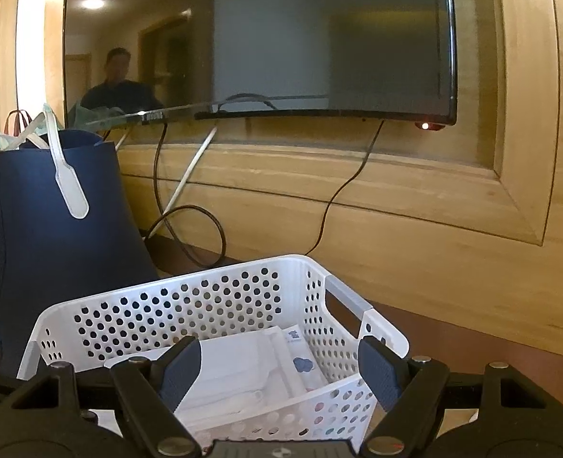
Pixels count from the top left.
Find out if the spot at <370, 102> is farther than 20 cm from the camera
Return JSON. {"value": true}
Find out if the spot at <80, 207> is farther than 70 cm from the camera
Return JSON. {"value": false}
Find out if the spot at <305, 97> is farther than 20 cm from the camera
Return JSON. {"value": true}
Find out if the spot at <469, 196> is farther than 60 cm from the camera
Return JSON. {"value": false}
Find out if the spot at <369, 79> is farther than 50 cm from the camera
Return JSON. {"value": false}
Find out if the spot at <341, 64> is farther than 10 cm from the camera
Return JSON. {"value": true}
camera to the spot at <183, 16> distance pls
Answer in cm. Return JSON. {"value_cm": 43.1}
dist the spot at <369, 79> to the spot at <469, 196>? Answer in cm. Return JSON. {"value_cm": 15.4}
